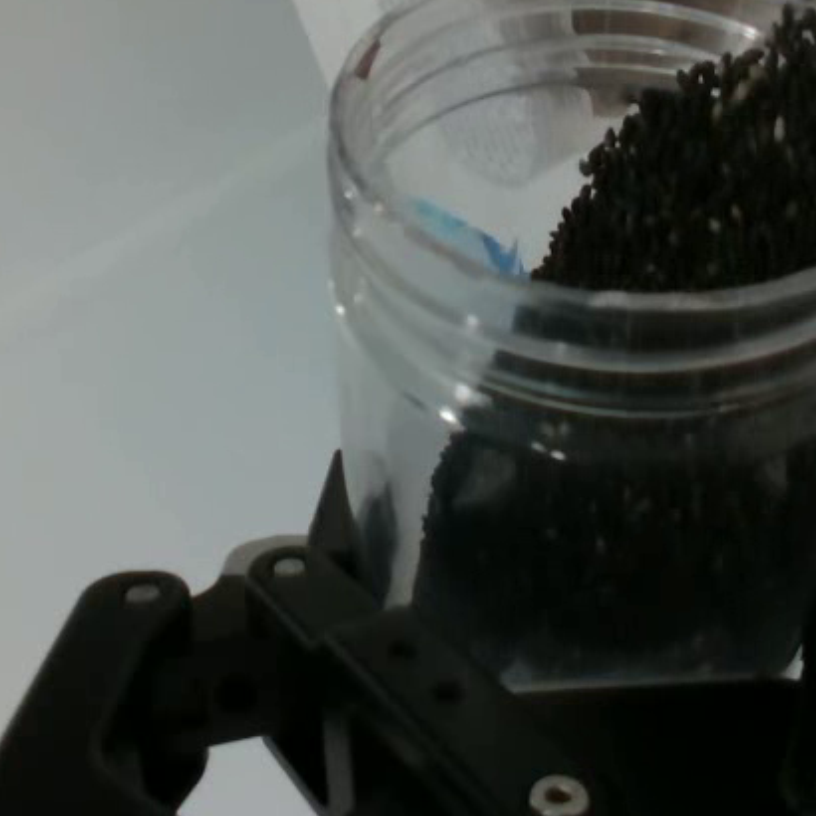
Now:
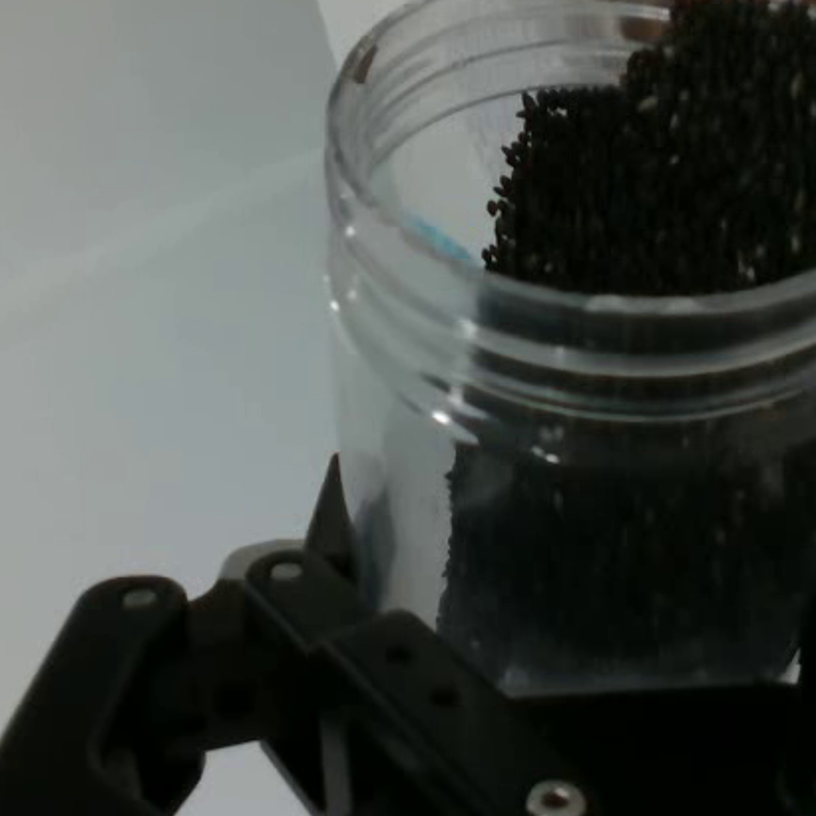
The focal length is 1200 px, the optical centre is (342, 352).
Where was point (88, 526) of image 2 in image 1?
[117, 532]
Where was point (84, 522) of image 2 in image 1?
[113, 529]
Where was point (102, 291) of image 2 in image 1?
[109, 299]
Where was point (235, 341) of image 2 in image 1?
[245, 334]
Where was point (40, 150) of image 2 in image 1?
[32, 165]
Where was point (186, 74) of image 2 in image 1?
[168, 74]
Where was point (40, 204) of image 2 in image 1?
[38, 218]
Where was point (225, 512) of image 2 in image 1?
[251, 505]
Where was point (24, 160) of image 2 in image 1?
[17, 177]
